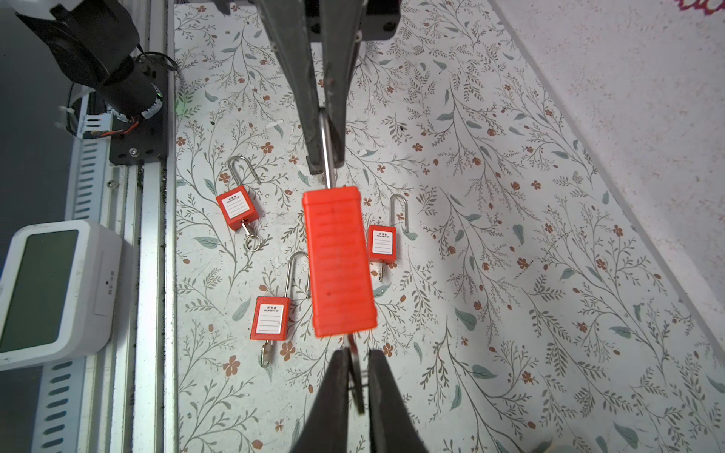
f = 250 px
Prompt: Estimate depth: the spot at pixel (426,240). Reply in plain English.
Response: The camera is separated from the spot at pixel (426,240) by 37.8 cm.

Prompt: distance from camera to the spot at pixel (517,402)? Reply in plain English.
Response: In this image, the depth of the spot at pixel (517,402) is roughly 31.3 cm.

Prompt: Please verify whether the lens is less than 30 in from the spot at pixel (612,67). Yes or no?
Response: Yes

